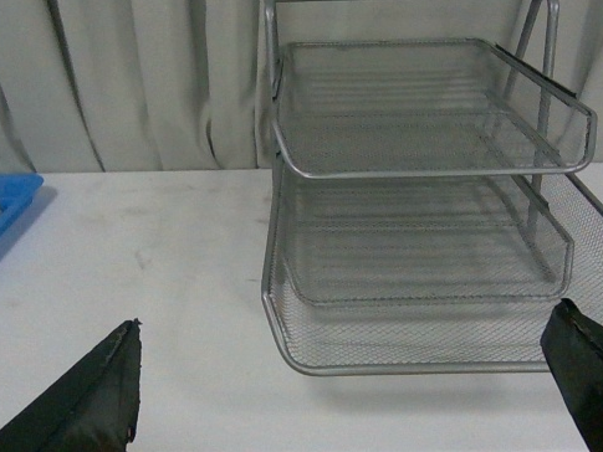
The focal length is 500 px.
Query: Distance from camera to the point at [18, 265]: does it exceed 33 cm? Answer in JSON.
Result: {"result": true}
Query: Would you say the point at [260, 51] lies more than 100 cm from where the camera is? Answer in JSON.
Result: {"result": false}
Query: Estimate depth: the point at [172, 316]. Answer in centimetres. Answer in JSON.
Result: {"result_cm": 49.2}
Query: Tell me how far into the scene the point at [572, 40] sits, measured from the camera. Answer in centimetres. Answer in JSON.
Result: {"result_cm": 63.0}
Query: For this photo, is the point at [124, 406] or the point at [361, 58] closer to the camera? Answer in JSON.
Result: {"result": "point at [124, 406]"}
